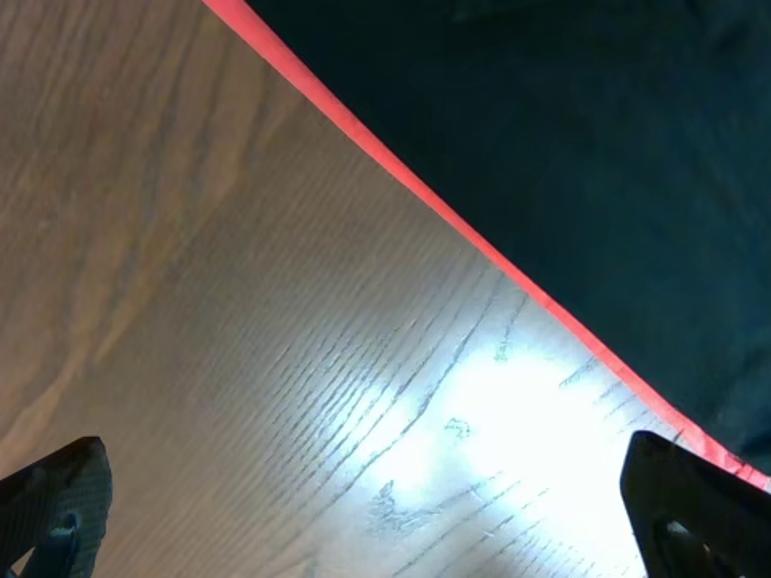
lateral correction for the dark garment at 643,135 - Right: 14.1cm.
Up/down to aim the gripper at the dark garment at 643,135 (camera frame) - Up.
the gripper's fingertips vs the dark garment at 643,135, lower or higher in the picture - Lower.
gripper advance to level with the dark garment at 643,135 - 19.9cm.
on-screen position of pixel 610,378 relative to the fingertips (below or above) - Above.
